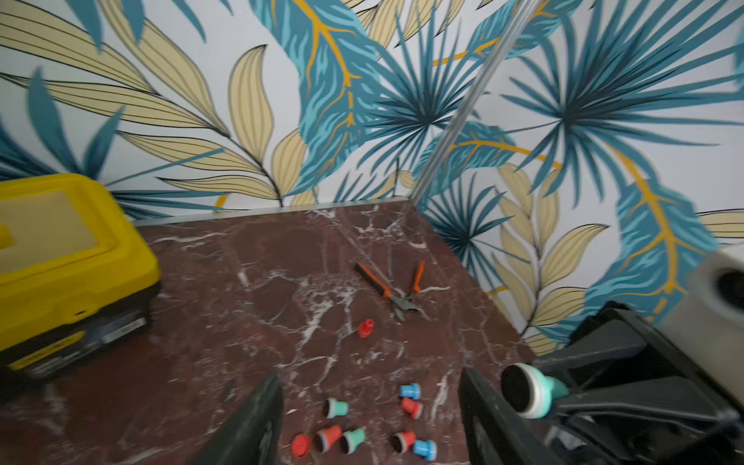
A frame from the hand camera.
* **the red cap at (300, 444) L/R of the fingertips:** left
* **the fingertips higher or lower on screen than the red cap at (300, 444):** higher
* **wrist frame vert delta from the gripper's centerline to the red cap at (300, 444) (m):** 0.349 down
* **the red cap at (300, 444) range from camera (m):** 0.385
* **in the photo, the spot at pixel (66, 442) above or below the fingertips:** below
